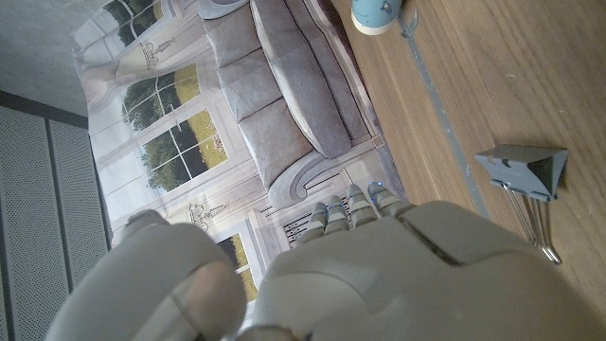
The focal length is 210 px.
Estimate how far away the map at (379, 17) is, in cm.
26.5
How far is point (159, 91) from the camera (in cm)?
67.2
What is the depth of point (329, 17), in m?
0.624
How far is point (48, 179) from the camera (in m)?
1.165
